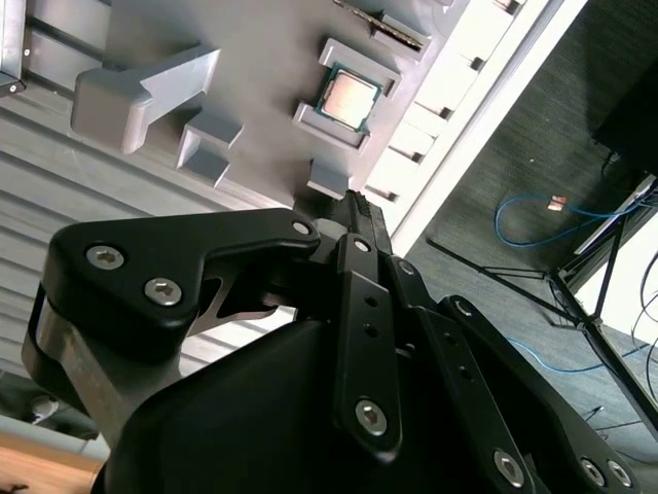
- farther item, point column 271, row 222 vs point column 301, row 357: Point column 271, row 222.
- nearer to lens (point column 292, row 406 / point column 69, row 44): Point column 292, row 406.
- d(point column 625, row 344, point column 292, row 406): 1738mm.
